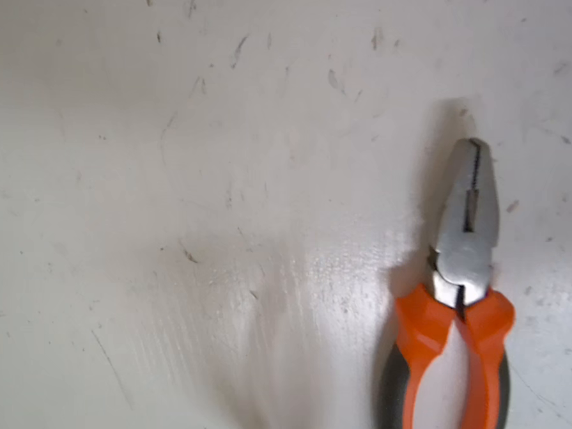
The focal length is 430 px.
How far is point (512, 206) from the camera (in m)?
0.168
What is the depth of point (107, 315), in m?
0.187
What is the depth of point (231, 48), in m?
0.146
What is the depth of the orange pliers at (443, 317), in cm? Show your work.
True span ≈ 4.4 cm
Edges: (396, 310), (510, 328)
Span in pixels = √((510 - 396)² + (328 - 310)²) = 115 px
Distance from the camera = focal length × true span / span in pixels = 430 × 4.4 / 115 = 16.5 cm
